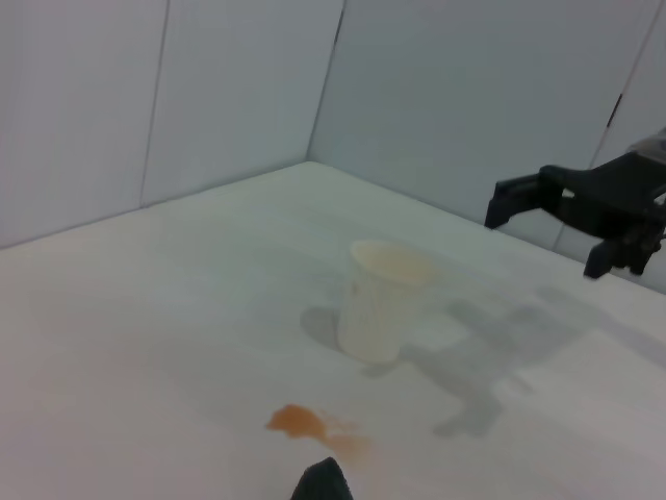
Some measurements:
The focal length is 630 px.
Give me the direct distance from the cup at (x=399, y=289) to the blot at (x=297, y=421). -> 12.2 centimetres
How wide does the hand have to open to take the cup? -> 5.7 centimetres
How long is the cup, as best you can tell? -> 9.9 centimetres
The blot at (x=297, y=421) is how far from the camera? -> 41.8 centimetres
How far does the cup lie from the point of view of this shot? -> 46.7 centimetres
